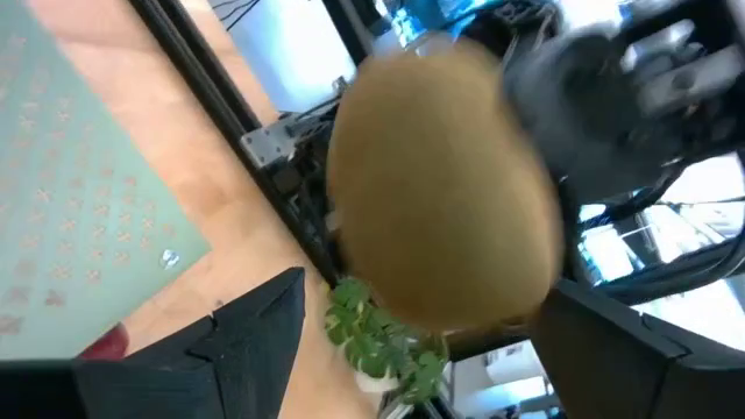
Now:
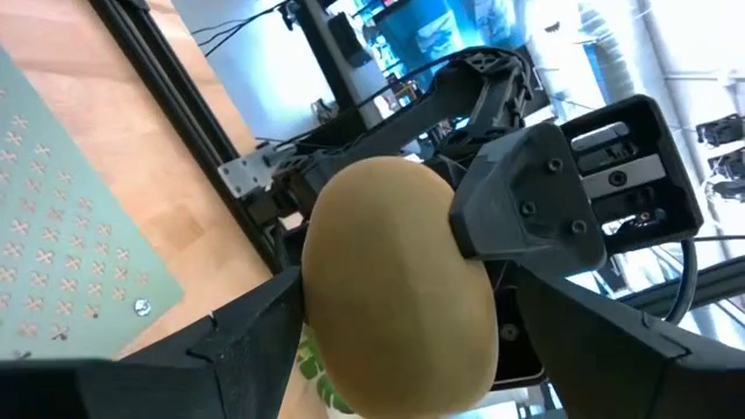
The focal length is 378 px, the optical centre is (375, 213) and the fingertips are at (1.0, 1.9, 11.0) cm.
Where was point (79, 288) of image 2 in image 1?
[110, 236]
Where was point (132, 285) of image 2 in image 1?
[160, 239]
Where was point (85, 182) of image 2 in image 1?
[114, 149]
